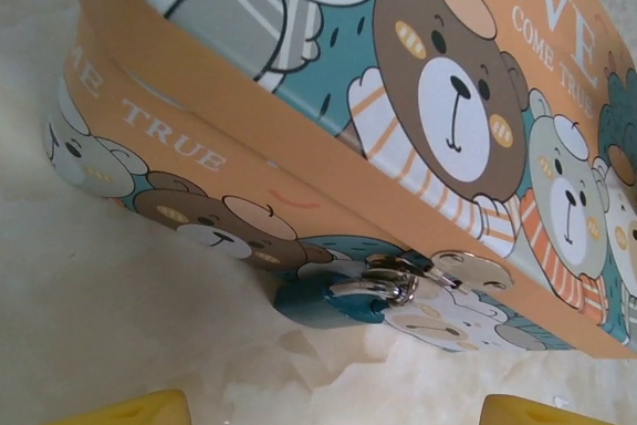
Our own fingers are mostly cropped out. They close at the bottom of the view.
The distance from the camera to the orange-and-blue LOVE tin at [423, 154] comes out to 2.9 in.
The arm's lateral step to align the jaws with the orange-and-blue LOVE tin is 0.6 in to the right.
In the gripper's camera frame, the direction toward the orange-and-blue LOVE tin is up.
